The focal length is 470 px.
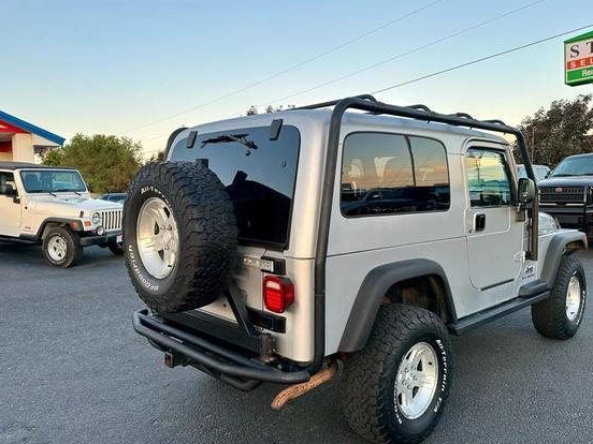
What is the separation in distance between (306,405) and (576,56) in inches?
783

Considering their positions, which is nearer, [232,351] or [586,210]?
[232,351]

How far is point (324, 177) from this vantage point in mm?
2407

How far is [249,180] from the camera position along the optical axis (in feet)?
8.99

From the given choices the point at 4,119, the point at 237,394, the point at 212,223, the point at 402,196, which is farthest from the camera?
the point at 4,119

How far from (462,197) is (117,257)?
26.7 feet

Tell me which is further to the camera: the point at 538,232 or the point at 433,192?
the point at 538,232

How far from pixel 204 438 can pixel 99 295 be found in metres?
4.16

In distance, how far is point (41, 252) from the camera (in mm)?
10488

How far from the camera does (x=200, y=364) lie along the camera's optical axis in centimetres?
281

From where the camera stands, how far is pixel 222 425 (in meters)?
3.01

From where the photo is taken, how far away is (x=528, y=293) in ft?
12.5

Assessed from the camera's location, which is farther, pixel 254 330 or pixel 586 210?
pixel 586 210

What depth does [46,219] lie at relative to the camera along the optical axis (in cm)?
875

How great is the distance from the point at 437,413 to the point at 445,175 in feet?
5.03

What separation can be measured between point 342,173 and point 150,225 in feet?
3.97

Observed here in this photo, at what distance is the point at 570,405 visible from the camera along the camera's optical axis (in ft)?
10.3

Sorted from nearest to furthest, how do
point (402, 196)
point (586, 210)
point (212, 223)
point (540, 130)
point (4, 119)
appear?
point (212, 223), point (402, 196), point (586, 210), point (4, 119), point (540, 130)

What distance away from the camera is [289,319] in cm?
242

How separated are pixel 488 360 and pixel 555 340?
94cm

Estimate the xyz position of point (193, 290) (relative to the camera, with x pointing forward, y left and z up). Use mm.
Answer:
(2400, 523, -348)

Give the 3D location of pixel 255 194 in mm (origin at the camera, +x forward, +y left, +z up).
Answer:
(2678, 236, 157)

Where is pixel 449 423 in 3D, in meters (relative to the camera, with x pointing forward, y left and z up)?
(2.98, -0.98, -1.29)
